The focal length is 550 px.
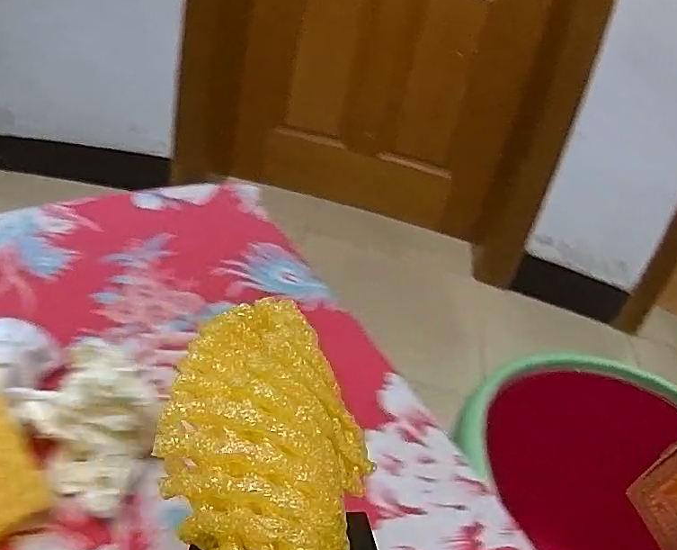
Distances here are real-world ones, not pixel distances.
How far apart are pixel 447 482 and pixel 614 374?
23.2cm

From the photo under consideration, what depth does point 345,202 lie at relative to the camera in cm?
171.1

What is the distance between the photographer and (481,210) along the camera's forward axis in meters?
1.64

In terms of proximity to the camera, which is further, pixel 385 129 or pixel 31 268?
pixel 385 129

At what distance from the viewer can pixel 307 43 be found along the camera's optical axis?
147.7 centimetres

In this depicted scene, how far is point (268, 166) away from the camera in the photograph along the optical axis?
66.42 inches

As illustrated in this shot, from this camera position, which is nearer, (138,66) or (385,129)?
(138,66)

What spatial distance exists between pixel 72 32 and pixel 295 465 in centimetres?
160.9

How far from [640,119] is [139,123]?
4.334 ft

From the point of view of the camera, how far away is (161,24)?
51.38 inches

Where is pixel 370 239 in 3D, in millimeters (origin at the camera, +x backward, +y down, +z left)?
(-1574, -100, -92)

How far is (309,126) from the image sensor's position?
161.1cm

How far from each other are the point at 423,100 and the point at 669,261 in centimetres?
81.8

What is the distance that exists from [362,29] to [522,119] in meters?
0.49

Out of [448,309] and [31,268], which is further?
[448,309]

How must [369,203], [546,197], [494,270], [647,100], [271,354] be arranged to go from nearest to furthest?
[271,354] → [647,100] → [546,197] → [494,270] → [369,203]

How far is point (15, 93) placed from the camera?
143.6 cm

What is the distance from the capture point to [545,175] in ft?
4.37

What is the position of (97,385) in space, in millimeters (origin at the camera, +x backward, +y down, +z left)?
(-187, 39, 88)

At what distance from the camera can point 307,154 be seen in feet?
5.41

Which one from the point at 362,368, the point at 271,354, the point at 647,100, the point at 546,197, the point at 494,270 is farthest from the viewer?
the point at 494,270

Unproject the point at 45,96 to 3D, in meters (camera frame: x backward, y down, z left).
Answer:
(-1.442, -0.572, 0.847)

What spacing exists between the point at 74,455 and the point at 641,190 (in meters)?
1.46
